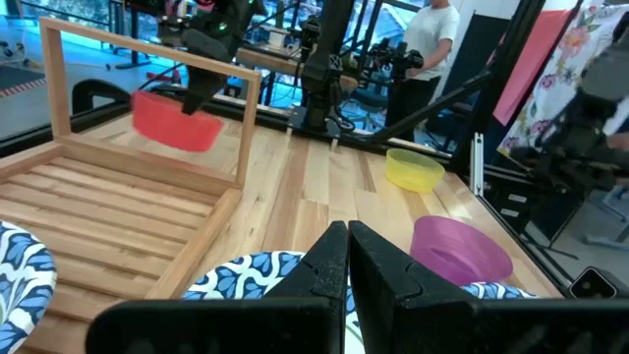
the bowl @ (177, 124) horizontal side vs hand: left
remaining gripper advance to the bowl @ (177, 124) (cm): 33
